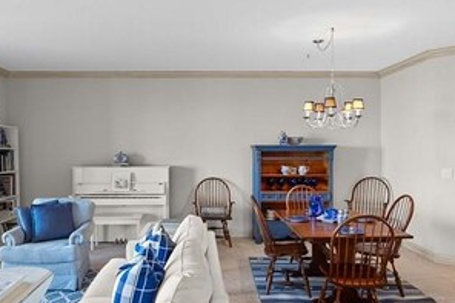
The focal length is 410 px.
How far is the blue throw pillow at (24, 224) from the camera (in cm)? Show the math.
Edges: (21, 206), (30, 242)
Real size ≈ 39.5 cm
Size in pixels = √((30 - 21)² + (242 - 206)²) = 37 px
Distance from the camera = focal length · real size / size in pixels = 410 · 39.5 / 37 = 437.7 cm
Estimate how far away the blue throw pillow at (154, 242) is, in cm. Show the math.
Edges: (160, 223), (142, 257)
Real size ≈ 24.3 cm
Size in pixels = √((160 - 142)² + (257 - 223)²) = 38 px
Distance from the camera = focal length · real size / size in pixels = 410 · 24.3 / 38 = 262.2 cm
